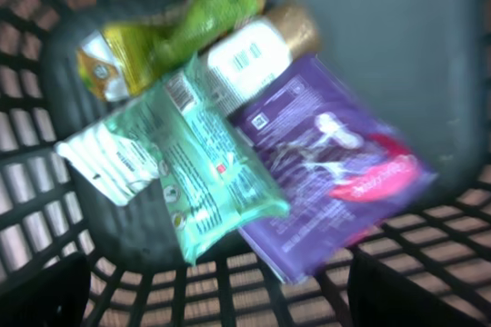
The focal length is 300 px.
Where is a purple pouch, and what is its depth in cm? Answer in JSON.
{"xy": [351, 176], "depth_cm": 18.4}
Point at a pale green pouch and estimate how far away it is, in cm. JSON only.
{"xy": [219, 185], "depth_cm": 17.5}
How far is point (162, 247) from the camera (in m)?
0.283
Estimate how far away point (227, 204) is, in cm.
17.2
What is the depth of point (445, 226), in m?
0.234
